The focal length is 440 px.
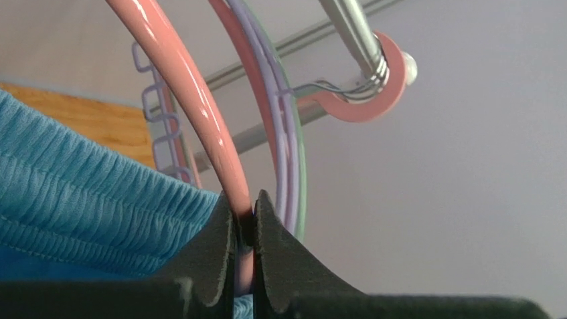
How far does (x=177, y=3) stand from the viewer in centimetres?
68.1

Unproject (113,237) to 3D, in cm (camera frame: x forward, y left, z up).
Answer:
(14.8, 5.9, -2.7)

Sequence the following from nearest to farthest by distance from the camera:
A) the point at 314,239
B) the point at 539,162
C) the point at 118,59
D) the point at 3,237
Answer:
the point at 3,237 → the point at 118,59 → the point at 539,162 → the point at 314,239

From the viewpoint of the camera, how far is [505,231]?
2.829ft

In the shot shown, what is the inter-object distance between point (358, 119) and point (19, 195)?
0.933 feet

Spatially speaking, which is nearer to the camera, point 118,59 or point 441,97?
point 118,59

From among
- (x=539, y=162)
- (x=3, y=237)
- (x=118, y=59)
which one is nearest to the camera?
(x=3, y=237)

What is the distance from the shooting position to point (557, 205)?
2.758 ft

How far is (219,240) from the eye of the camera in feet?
0.313

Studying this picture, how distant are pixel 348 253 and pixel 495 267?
0.276 meters

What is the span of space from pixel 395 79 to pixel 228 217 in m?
0.278

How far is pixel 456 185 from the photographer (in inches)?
35.00

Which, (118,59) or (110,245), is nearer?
(110,245)

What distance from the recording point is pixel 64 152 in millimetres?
135

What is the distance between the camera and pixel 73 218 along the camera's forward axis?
0.140 metres

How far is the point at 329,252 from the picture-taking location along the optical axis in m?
0.953

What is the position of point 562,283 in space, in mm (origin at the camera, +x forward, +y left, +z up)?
(834, -502, -224)

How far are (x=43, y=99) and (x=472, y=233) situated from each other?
2.774ft

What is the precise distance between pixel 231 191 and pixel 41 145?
65 millimetres

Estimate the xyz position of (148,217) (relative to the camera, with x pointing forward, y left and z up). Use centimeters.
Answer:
(15.1, 4.8, -2.0)

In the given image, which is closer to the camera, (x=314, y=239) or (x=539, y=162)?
(x=539, y=162)

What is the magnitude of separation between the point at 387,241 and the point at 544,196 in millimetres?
299

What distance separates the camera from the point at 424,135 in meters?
0.909
